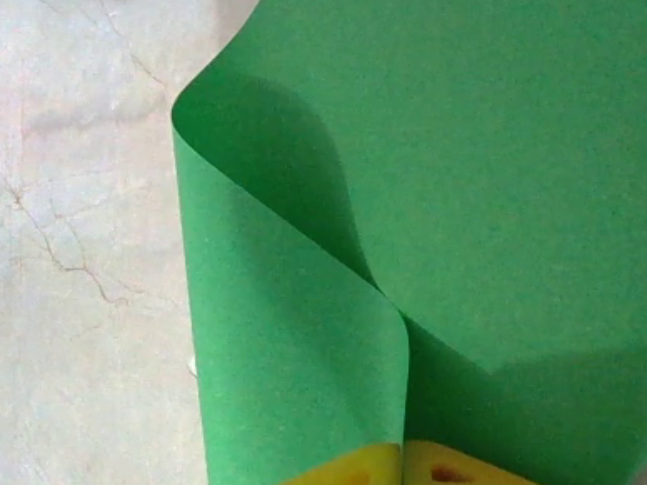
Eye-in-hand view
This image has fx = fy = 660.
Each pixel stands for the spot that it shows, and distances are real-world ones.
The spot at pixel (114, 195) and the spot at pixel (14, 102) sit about 0.06 m from each other.
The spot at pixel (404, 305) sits 0.09 m from the camera.
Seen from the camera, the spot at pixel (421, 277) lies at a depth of 0.09 m.
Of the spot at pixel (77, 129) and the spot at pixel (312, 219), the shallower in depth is the spot at pixel (312, 219).
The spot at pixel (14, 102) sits 0.19 m from the camera.
